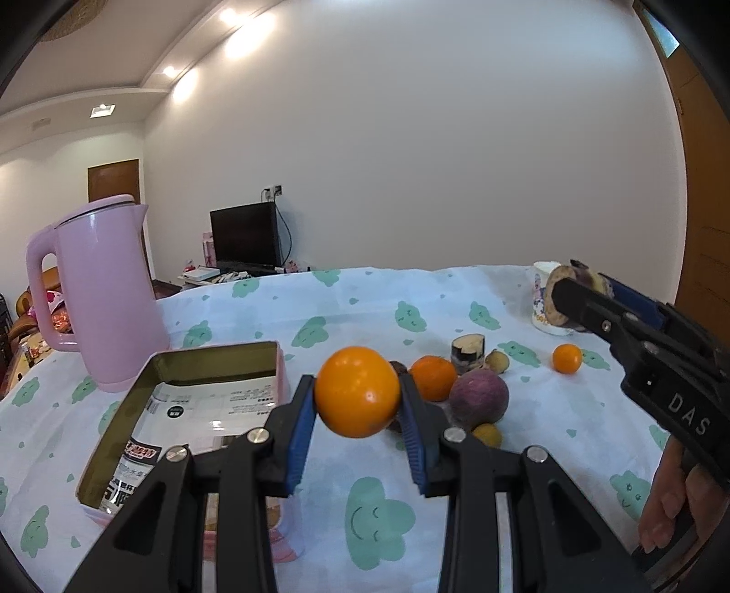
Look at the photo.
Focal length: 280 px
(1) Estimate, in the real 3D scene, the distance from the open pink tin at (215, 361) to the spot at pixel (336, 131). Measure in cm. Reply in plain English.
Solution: A string stretched from the open pink tin at (215, 361) to the spot at pixel (336, 131) would measure 155.8 centimetres.
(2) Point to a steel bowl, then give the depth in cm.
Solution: There isn't a steel bowl in this view.
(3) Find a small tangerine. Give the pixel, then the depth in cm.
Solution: (567, 358), 25.5 centimetres
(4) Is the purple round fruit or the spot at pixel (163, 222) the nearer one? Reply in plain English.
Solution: Of the purple round fruit and the spot at pixel (163, 222), the lower depth value goes to the purple round fruit.
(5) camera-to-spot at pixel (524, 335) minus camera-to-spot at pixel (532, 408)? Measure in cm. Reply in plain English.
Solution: In this image, the spot at pixel (524, 335) is behind the spot at pixel (532, 408) by roughly 13.7 centimetres.
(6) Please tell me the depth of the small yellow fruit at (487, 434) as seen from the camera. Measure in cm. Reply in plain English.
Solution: Seen from the camera, the small yellow fruit at (487, 434) lies at a depth of 17.8 centimetres.
